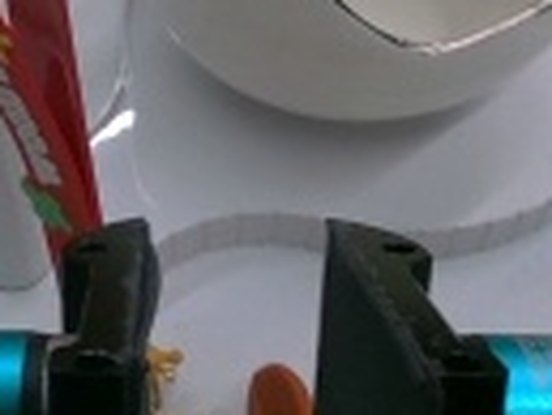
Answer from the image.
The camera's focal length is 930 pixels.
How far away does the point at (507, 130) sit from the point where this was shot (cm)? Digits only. 29.5
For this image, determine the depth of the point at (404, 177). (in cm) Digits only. 28.0
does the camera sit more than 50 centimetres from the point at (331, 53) No
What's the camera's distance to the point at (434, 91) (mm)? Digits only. 253
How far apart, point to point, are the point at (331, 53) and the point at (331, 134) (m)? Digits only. 0.050
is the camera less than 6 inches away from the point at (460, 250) No
